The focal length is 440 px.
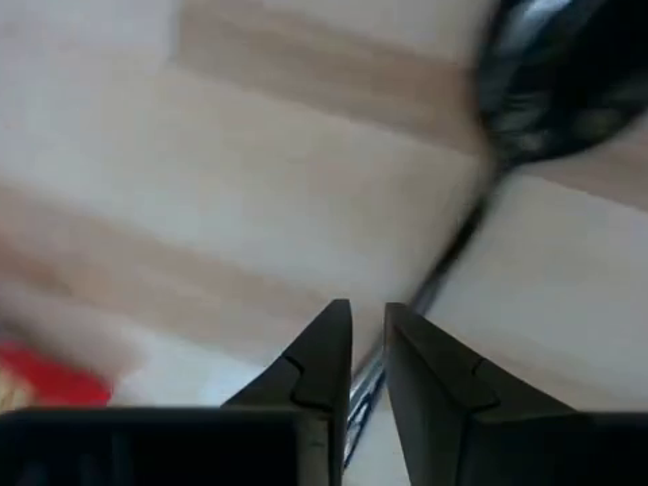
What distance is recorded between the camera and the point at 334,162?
123 mm

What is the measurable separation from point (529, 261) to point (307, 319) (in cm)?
7.1

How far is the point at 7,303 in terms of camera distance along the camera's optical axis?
16.7cm

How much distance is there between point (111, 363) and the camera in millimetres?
170

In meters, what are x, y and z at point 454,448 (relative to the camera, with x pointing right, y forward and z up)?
(0.019, 0.062, -0.029)

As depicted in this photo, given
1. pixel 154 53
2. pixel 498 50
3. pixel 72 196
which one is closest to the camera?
pixel 498 50

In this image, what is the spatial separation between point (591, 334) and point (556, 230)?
0.117 ft

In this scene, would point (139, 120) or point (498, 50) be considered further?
point (139, 120)

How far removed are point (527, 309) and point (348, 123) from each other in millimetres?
76

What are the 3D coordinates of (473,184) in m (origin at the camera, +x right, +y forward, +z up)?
(0.041, 0.119, 0.016)

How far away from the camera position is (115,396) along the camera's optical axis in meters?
0.176

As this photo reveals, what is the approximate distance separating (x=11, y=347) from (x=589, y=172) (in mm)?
194

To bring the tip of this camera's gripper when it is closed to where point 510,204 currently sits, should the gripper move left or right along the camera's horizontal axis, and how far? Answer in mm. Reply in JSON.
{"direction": "right", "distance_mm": 39}

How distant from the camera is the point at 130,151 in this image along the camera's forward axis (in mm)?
134

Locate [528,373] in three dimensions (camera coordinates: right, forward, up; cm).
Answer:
(6.5, 13.7, -4.1)

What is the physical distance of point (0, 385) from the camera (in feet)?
0.493

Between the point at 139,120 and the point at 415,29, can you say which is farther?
the point at 139,120

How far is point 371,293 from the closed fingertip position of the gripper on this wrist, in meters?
0.028

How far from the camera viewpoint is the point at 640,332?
4.93 inches

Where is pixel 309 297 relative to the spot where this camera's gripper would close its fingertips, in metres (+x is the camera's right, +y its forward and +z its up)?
(-0.016, 0.033, 0.001)

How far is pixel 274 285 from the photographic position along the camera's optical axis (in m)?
0.143

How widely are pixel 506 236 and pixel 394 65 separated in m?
0.056

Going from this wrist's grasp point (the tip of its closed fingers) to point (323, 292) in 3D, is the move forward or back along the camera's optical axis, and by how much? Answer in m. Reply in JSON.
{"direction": "forward", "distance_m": 0.031}

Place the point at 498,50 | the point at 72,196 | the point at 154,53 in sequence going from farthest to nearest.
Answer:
1. the point at 72,196
2. the point at 154,53
3. the point at 498,50

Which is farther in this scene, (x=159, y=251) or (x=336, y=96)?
(x=159, y=251)

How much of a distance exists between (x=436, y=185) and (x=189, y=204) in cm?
7.5

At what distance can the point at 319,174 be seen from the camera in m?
0.126
